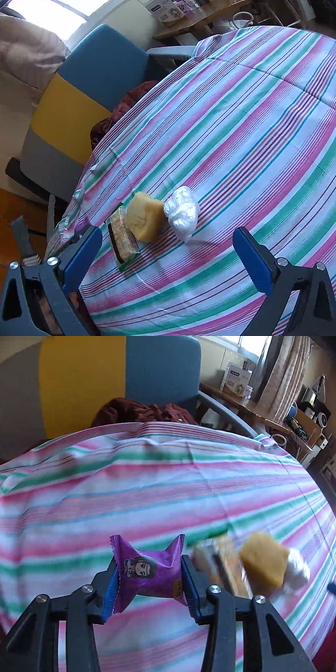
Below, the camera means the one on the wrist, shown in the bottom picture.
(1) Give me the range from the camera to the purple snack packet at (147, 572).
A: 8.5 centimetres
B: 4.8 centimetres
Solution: A
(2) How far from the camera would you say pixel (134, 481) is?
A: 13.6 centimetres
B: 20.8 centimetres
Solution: B
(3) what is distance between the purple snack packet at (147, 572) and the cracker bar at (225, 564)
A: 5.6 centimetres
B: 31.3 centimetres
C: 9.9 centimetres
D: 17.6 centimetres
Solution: C
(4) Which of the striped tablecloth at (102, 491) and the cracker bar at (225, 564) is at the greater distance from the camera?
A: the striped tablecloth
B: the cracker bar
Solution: A
